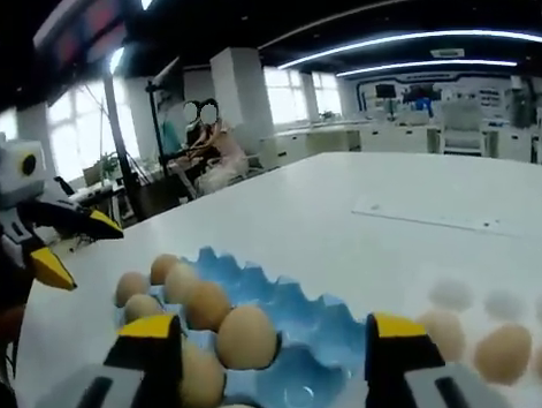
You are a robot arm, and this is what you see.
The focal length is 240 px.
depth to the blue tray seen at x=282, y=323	0.17 m
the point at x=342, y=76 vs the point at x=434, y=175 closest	the point at x=434, y=175
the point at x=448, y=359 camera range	0.09 m
